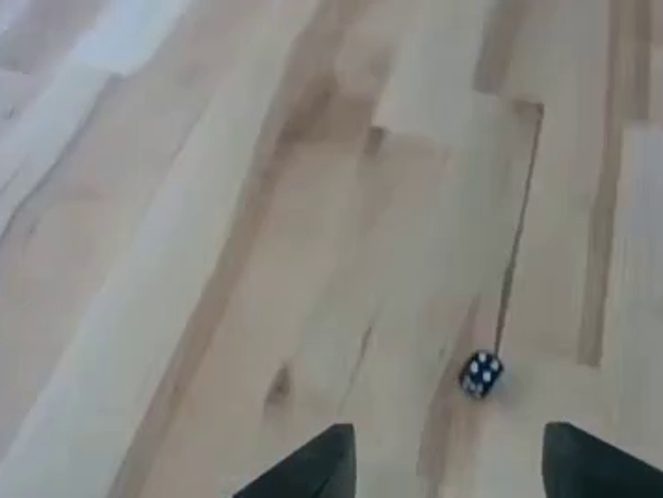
Q1. Say whether the small black die at (481, 370) is left of the gripper.
A1. Nope.

Q2. How far to go forward till I'm level with the small black die at (481, 370)?
A2. Around 132 mm.

